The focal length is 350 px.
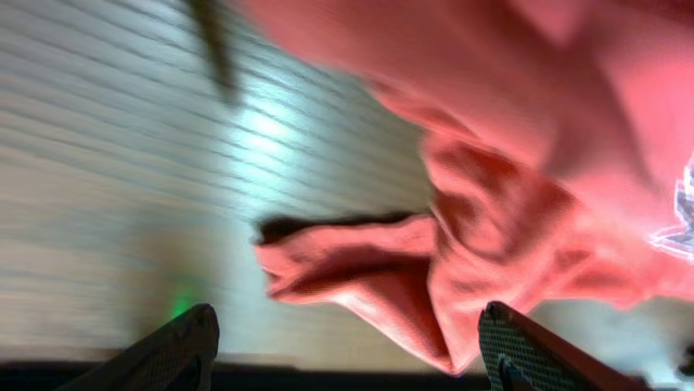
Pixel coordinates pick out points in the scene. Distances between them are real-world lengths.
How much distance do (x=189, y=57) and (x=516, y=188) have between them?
4.43 inches

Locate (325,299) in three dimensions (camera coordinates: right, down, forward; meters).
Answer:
(-0.011, 0.049, 0.166)

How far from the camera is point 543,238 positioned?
5.15 inches

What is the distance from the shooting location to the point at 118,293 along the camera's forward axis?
17.6 cm

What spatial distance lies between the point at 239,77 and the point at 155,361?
72 mm

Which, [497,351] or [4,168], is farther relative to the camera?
[4,168]

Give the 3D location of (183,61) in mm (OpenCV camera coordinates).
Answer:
(-44, -35, 92)

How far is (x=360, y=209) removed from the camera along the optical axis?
0.148 metres

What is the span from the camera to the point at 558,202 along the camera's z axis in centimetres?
12.8

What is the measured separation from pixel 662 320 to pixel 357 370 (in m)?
0.294

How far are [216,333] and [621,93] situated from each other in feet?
0.467

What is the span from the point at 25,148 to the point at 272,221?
82 millimetres

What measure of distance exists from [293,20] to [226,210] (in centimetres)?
7.8

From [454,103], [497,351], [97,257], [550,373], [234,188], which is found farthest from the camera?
[97,257]

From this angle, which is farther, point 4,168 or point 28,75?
point 4,168

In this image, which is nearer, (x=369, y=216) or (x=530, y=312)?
(x=369, y=216)

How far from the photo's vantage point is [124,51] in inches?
3.47

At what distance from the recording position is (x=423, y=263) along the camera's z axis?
0.174 meters

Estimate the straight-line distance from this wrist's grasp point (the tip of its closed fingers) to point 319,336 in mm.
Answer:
171

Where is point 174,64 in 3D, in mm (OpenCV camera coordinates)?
(-46, -35, 92)

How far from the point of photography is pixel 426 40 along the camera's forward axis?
95mm

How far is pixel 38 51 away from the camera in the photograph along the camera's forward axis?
8.6 cm

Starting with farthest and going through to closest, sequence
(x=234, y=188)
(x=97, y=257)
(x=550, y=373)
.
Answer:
(x=97, y=257) > (x=234, y=188) > (x=550, y=373)

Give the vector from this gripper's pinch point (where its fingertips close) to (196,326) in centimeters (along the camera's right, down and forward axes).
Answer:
(-3.5, -0.3, -1.2)

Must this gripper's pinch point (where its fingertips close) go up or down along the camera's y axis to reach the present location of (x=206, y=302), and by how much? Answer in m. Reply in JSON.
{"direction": "down", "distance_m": 0.025}

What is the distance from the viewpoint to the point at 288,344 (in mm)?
257

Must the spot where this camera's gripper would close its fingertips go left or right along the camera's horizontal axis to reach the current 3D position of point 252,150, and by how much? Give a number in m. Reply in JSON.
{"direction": "left", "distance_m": 0.032}
